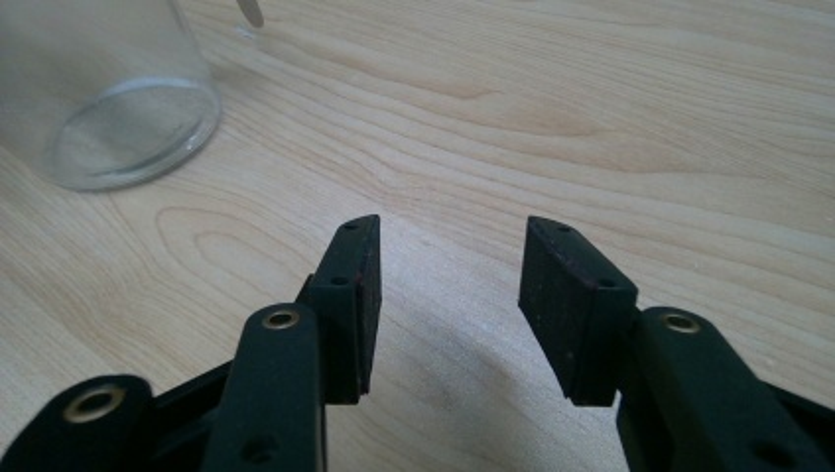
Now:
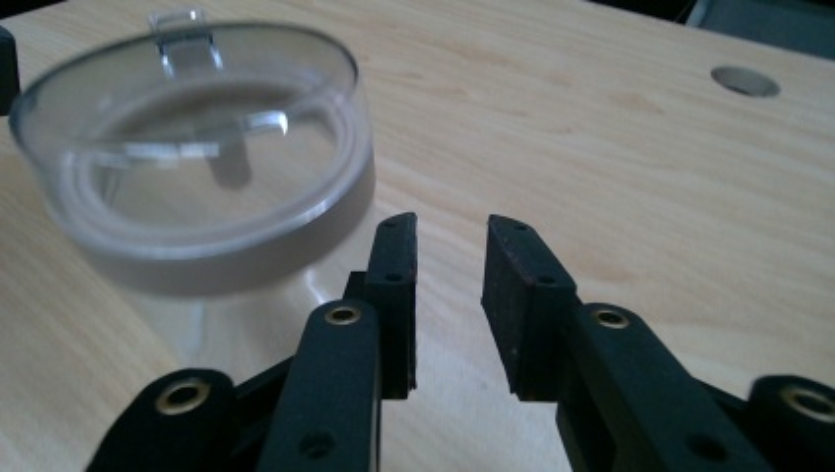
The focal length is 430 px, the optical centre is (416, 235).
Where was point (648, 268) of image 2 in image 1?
[620, 122]
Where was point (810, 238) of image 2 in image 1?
[811, 82]
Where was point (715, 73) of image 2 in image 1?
out of view
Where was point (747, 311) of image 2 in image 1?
[731, 157]
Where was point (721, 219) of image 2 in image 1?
[708, 70]
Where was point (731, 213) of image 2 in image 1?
[720, 64]
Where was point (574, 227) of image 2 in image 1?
[538, 88]
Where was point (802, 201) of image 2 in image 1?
[805, 46]
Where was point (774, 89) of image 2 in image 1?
out of view
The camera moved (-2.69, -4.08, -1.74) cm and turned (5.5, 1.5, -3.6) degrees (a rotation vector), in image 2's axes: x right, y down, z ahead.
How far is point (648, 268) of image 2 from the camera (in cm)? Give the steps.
Same point in image 1: (620, 122)
Lens distortion: small
Without the rotation = (620, 122) rotated by (-5.5, -1.5, 3.6) degrees = (608, 178)
Parallax in y = 178 − 268 = -90 px
Pixels from centre = 178 − 235 = -57 px
Depth = (focal length × move down − pixels from centre × move ahead) / parallax = (430 × (-4.08) − (-57) × (-1.74)) / (-90) = (-1754.4 − 99.18) / (-90) = -1853.58 / (-90) = 20.6 cm
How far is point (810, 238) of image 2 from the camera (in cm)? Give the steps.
Same point in image 1: (811, 82)
Lens distortion: small
Without the rotation = (811, 82) rotated by (-5.5, -1.5, 3.6) degrees = (788, 153)
Parallax in y = 153 − 238 = -85 px
Pixels from centre = 153 − 235 = -82 px
Depth = (focal length × move down − pixels from centre × move ahead) / parallax = (430 × (-4.08) − (-82) × (-1.74)) / (-85) = (-1754.4 − 142.68) / (-85) = -1897.08 / (-85) = 22.3 cm
